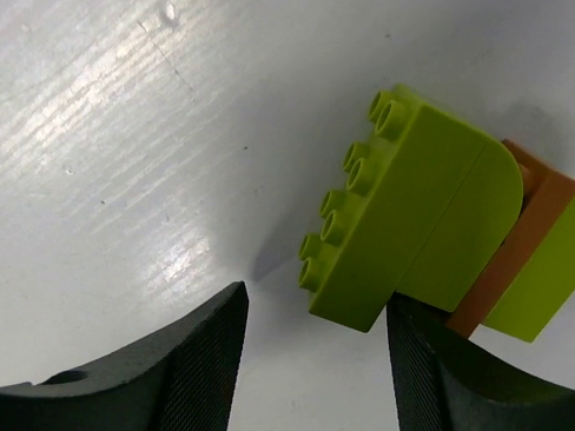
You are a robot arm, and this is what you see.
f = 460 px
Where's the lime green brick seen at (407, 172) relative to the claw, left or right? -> Right
